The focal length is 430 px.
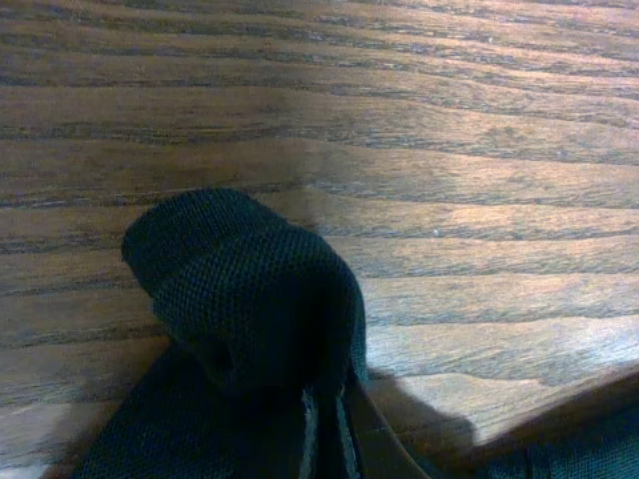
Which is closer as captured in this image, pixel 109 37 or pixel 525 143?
pixel 109 37

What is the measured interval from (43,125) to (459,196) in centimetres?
9.6

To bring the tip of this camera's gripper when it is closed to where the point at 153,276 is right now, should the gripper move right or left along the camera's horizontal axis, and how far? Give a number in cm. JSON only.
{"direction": "left", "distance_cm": 3.5}

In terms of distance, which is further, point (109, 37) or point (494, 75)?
point (494, 75)

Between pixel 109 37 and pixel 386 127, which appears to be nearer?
pixel 109 37

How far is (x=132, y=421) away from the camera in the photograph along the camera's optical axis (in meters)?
0.095

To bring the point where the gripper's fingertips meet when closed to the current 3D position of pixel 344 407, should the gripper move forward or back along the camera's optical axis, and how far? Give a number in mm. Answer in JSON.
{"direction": "back", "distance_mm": 22}

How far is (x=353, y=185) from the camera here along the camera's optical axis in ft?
0.341

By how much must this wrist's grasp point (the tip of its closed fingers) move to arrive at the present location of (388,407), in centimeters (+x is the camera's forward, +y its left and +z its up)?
(2.3, -1.8, -1.2)

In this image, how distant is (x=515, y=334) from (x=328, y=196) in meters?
0.073

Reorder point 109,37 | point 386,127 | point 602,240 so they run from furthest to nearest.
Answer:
point 602,240 > point 386,127 > point 109,37

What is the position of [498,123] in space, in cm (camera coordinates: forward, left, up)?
(11.4, -4.8, 3.1)

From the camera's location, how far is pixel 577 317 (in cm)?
13.4

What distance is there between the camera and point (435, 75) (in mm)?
106

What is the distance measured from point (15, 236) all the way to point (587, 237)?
0.487 ft

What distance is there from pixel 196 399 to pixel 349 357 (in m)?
0.037

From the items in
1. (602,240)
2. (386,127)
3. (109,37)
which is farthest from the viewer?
(602,240)

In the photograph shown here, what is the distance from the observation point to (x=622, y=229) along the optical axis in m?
0.134

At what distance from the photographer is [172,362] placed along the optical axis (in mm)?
97

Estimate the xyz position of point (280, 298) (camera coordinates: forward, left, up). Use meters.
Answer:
(0.090, 0.008, -0.012)

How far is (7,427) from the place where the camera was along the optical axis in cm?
9.0

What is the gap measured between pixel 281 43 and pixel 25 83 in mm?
50

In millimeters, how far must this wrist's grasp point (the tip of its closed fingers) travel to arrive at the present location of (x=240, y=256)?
36

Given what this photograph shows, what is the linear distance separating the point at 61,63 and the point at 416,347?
105mm

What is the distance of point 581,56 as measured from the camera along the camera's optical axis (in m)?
0.118

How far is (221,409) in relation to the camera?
0.328 ft

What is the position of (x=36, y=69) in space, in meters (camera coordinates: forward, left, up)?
(0.081, 0.053, 0.032)
